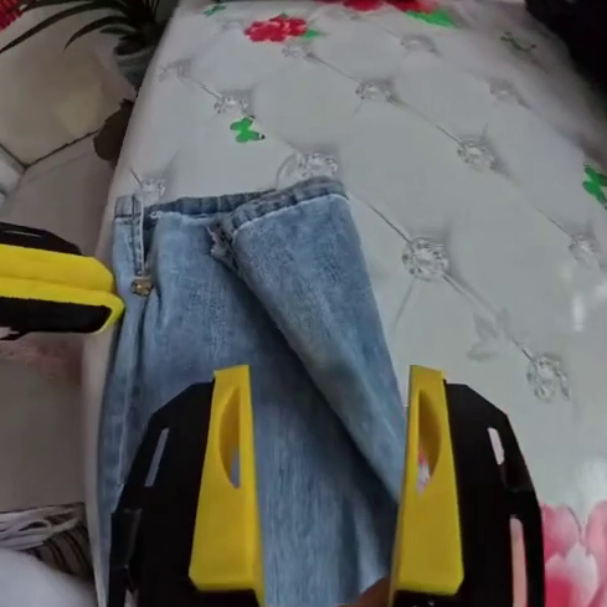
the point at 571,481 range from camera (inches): 7.6
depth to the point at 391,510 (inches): 7.8
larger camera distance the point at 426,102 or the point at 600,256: point at 426,102
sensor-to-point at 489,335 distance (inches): 9.6
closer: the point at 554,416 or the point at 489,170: point at 554,416
